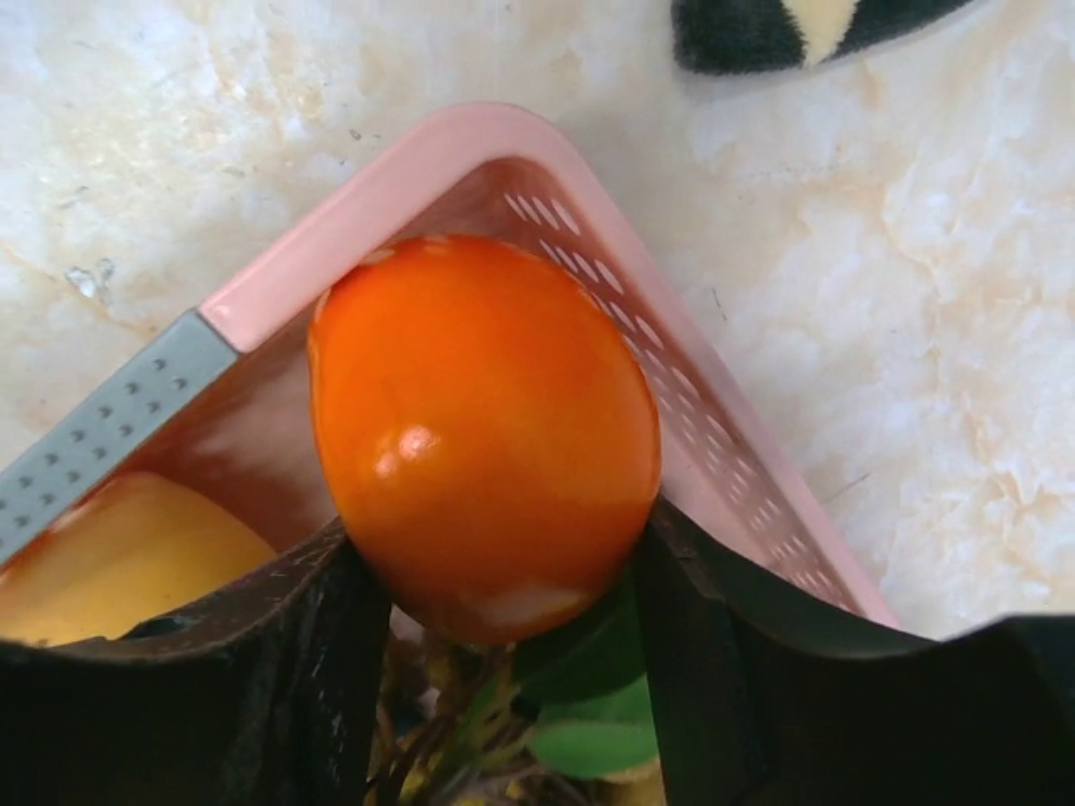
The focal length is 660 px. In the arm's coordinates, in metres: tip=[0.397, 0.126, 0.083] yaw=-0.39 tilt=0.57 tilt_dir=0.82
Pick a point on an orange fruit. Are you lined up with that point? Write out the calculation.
Orange fruit: pixel (487, 432)
Spot straight below the gripper: (521, 497)
Error right in the picture ≈ -0.013 m
Error up in the picture ≈ 0.031 m
Picture right, in the arm's axes = (cos(yaw), sin(yaw)) = (cos(-0.39), sin(-0.39)) = (0.925, -0.380)
Picture up, in the arm's axes = (-sin(yaw), cos(yaw)) = (0.380, 0.925)
Move = error right × picture right + error up × picture up = -0.013 × (0.925, -0.380) + 0.031 × (0.380, 0.925) = (0.000, 0.034) m
Goal = tip + move = (0.397, 0.126) + (0.000, 0.034) = (0.397, 0.160) m
Distance to move = √(0.000² + 0.034²) = 0.034 m
Lined up (within 0.02 m)? 0.034 ≥ 0.02, so no
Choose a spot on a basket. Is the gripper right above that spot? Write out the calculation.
Basket: pixel (214, 382)
Spot straight below the gripper: (521, 497)
Error right in the picture ≈ -0.057 m
Error up in the picture ≈ 0.035 m
Picture right, in the arm's axes = (cos(yaw), sin(yaw)) = (cos(-0.39), sin(-0.39)) = (0.925, -0.380)
Picture up, in the arm's axes = (-sin(yaw), cos(yaw)) = (0.380, 0.925)
Move = error right × picture right + error up × picture up = -0.057 × (0.925, -0.380) + 0.035 × (0.380, 0.925) = (-0.039, 0.054) m
Goal = tip + move = (0.397, 0.126) + (-0.039, 0.054) = (0.358, 0.180) m
Distance to move = √((-0.039)² + 0.054²) = 0.067 m
Lined up (within 0.02 m)? 0.067 ≥ 0.02, so no
